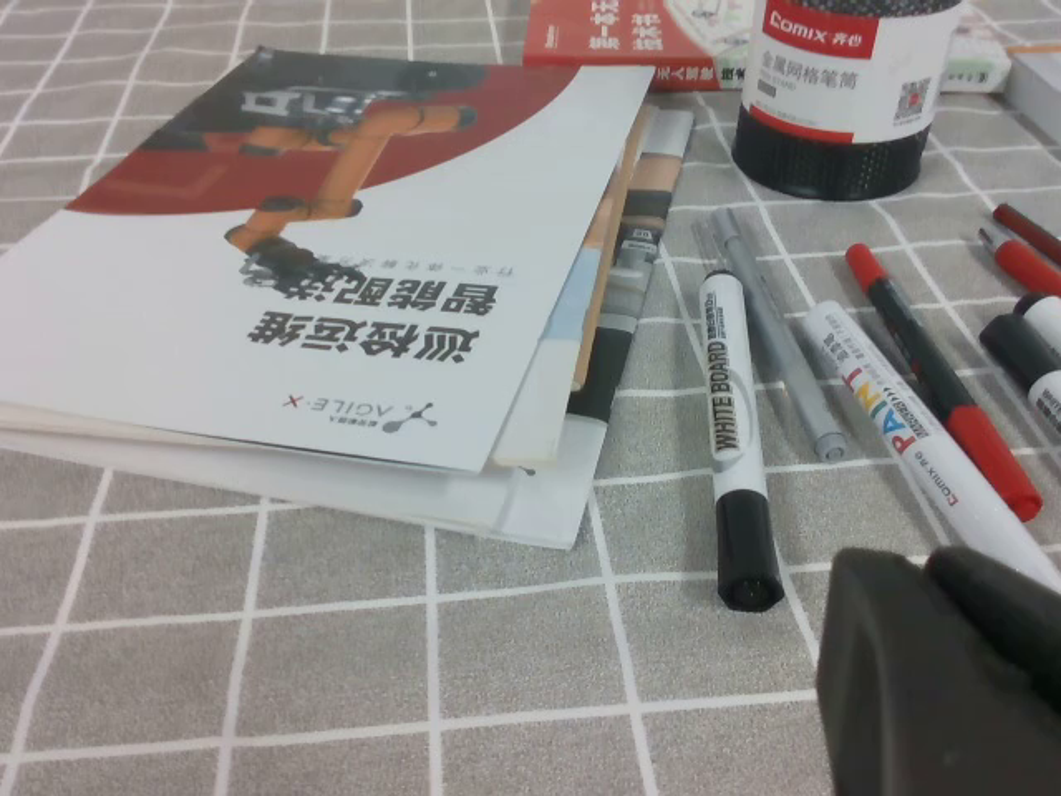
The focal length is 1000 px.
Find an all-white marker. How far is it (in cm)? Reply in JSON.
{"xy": [929, 465], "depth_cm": 29.2}
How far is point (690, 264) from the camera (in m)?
0.40
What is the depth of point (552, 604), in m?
0.27
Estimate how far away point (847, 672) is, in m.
0.11
